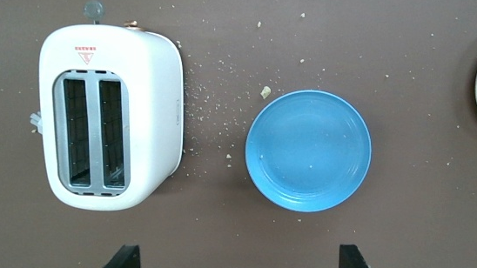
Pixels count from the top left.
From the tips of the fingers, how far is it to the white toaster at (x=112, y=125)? 31.1 cm
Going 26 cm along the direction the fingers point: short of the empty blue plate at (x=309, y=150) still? yes
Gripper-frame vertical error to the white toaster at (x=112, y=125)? up: 3.9 cm
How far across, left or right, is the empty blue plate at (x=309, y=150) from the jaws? right: 8.7 cm
